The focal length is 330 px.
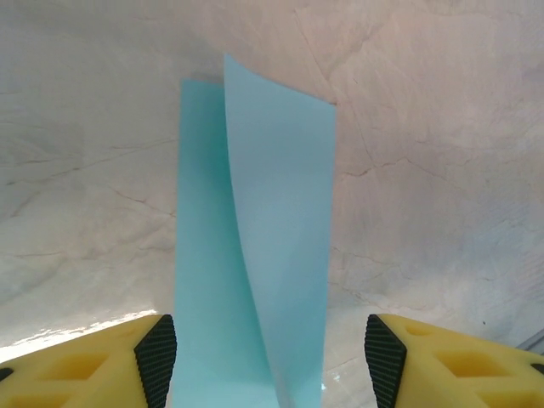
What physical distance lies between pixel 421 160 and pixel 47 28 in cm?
25.4

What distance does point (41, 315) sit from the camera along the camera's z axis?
138 mm

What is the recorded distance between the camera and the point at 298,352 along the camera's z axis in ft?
0.73

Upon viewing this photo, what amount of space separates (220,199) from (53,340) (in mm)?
97

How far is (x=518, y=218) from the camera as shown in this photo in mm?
392

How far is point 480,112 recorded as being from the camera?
1.020 feet

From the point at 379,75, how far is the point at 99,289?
0.21 meters

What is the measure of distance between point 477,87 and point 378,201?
0.529ft

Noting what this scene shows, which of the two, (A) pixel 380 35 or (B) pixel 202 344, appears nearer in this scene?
(B) pixel 202 344

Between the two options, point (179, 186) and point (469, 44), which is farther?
point (469, 44)

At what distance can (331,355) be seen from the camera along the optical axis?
0.24 m

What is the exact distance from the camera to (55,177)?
134mm

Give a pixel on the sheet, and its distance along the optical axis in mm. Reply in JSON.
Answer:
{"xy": [255, 255], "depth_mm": 193}

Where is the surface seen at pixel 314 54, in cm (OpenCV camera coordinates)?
(2.8, -8.9, 19.6)

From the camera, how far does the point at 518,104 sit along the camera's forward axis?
351mm

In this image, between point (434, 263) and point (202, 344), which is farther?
point (434, 263)

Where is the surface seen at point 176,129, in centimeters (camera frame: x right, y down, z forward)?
(-4.3, -3.6, 15.8)

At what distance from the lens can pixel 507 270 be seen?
395 mm
